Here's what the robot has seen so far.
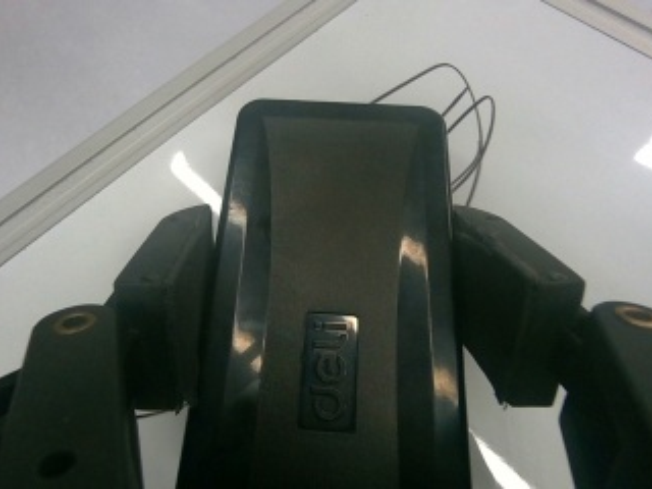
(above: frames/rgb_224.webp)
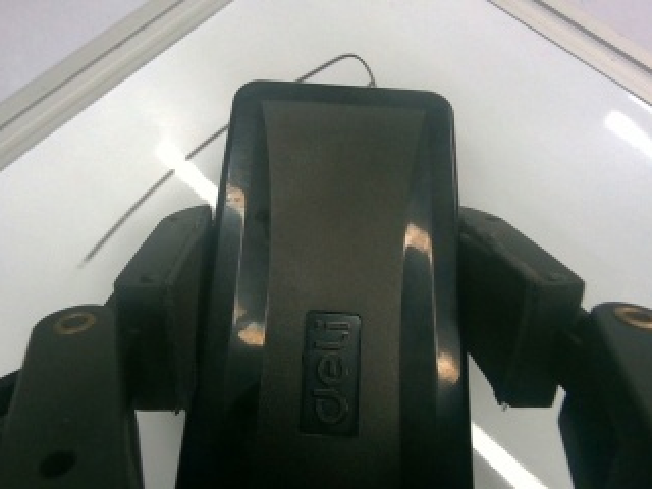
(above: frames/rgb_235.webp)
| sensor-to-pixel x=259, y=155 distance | 9.1cm |
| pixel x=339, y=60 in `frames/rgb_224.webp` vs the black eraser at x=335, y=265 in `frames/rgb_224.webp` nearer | the black eraser at x=335, y=265 in `frames/rgb_224.webp` |
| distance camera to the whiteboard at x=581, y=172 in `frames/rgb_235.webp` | 13.4cm |
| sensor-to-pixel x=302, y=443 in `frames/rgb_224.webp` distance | 7.0cm |
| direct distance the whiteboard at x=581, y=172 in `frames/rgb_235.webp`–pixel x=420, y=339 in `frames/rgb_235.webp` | 8.8cm |
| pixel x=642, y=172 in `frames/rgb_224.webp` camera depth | 13.9cm |
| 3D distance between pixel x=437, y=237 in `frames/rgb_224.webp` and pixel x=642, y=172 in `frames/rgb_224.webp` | 9.3cm |
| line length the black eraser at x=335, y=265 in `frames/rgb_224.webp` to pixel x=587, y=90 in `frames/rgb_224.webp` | 12.2cm |
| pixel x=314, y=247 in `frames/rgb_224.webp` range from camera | 8.4cm |
